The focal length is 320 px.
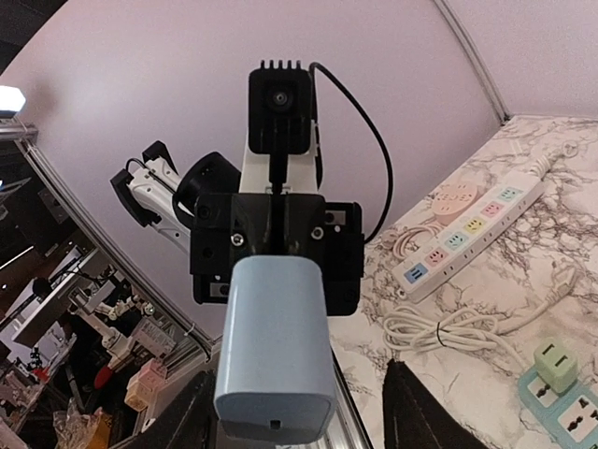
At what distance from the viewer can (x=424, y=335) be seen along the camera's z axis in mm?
375

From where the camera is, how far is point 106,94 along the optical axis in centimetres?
61.6

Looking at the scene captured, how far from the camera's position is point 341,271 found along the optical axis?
7.18 inches

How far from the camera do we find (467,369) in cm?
31.6

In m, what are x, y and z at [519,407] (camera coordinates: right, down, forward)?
(0.232, 0.188, 0.233)

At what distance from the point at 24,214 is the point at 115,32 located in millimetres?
555

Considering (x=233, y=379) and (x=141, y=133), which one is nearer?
(x=233, y=379)

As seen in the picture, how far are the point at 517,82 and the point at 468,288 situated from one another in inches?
22.97

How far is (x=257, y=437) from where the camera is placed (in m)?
0.076

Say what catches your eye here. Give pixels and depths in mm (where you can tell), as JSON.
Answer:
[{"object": "coiled white cable", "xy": [448, 327]}, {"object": "adapter", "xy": [276, 346], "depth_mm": 68}]

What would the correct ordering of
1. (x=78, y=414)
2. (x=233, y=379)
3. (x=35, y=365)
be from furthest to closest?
(x=35, y=365) > (x=78, y=414) > (x=233, y=379)

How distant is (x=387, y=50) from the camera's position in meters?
0.679

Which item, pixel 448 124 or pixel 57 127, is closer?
pixel 57 127

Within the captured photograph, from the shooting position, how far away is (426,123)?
73.8 centimetres

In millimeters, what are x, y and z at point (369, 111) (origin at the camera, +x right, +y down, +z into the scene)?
(182, -259, 712)

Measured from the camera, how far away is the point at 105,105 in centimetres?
62.2

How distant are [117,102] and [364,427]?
77.4cm

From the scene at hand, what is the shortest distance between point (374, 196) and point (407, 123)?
0.203 meters
